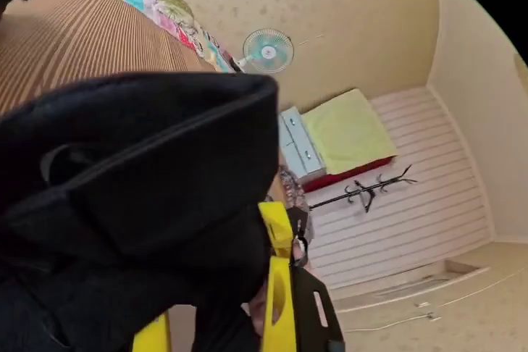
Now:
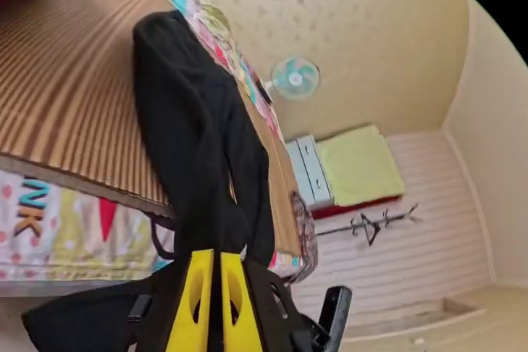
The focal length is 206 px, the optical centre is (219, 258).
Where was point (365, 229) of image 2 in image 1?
[360, 195]
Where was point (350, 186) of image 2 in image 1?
[341, 153]
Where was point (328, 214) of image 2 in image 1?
[321, 185]
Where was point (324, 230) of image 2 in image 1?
[319, 202]
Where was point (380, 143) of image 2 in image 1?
[366, 106]
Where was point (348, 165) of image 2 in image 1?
[336, 133]
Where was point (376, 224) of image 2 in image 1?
[371, 189]
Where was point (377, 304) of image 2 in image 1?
[380, 270]
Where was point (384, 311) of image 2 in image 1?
[388, 276]
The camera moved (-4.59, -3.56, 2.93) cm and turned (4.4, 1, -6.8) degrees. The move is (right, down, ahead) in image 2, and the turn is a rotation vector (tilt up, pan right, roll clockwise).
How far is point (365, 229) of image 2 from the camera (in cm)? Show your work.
In image 1: (360, 195)
Lens distortion: too large to triangulate
Depth ≈ 213.2 cm
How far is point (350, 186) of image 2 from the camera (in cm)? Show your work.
In image 1: (341, 153)
Lens distortion: too large to triangulate
Depth ≈ 204.3 cm
